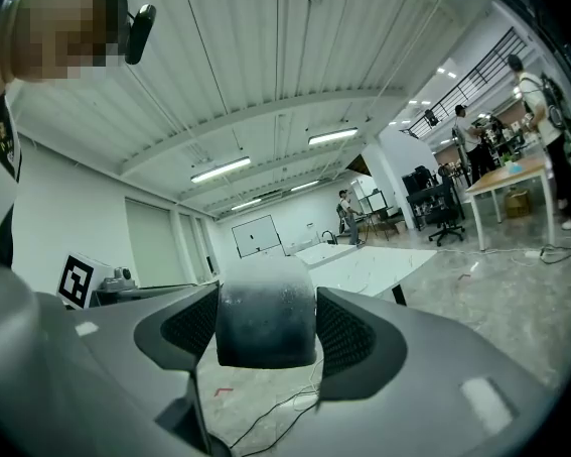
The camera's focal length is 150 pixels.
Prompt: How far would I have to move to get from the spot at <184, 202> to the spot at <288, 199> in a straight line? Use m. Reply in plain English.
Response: Straight line: 3.33 m.

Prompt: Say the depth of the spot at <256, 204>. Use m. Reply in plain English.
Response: Around 5.07 m.

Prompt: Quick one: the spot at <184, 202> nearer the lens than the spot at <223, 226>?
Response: Yep.

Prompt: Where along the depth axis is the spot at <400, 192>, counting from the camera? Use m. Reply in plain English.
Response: 3.48 m.

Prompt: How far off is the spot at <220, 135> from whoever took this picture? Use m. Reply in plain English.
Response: About 2.08 m from the camera.

